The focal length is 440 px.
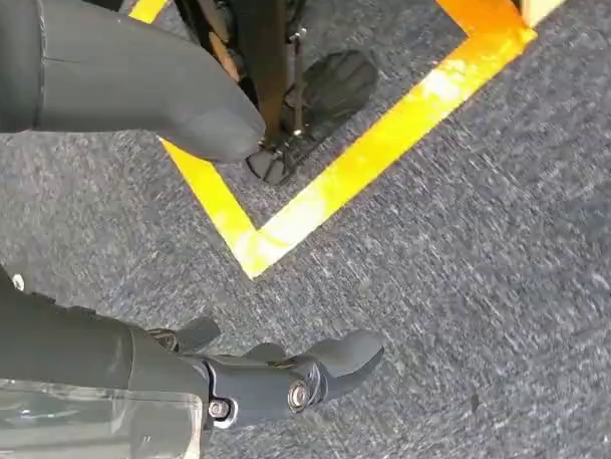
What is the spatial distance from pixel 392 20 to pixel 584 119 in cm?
28.1

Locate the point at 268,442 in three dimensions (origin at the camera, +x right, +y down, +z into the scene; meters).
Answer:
(-0.062, 0.352, 0.707)

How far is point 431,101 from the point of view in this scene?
0.617 meters

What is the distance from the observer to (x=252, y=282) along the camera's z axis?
0.729 metres

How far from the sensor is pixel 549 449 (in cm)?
55.6

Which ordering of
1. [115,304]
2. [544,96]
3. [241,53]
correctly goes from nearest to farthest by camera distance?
1. [241,53]
2. [544,96]
3. [115,304]

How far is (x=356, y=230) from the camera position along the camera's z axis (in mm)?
659

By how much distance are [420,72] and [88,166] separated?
69.0 centimetres

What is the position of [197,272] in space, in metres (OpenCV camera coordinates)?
(-0.198, 0.079, 0.776)

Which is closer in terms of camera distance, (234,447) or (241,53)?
(241,53)

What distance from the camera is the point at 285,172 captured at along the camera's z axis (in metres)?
0.699

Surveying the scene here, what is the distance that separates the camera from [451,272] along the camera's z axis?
0.605 m

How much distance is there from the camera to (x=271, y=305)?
28.10 inches

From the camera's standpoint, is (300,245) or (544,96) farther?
(300,245)

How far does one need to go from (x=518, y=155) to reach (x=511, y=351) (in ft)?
0.818

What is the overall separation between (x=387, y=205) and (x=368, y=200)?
0.095ft

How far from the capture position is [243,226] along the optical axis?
0.739m

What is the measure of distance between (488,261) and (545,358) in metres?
0.134

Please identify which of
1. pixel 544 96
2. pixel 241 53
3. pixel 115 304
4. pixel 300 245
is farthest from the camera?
pixel 115 304

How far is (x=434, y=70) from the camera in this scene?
61.5cm

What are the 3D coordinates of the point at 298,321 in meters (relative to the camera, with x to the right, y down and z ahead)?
(-0.013, 0.147, 0.693)

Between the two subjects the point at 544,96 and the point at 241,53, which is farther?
the point at 544,96

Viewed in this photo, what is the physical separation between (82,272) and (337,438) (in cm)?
62.3
